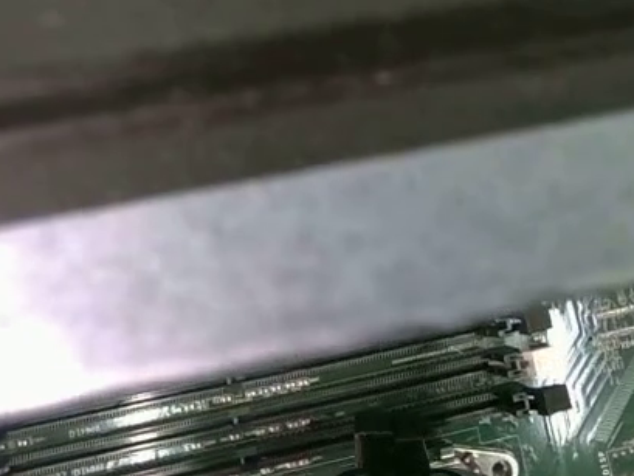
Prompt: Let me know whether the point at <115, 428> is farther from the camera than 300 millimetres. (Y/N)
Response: N

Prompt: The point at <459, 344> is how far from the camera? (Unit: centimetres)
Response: 16.9 centimetres, roughly.

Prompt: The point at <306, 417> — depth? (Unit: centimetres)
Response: 16.8 centimetres.

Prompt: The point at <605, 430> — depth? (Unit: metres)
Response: 0.170 metres, roughly.

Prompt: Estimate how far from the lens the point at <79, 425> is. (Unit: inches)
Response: Around 6.6 inches.

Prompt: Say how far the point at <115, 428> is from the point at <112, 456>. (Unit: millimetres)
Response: Straight line: 7 millimetres.

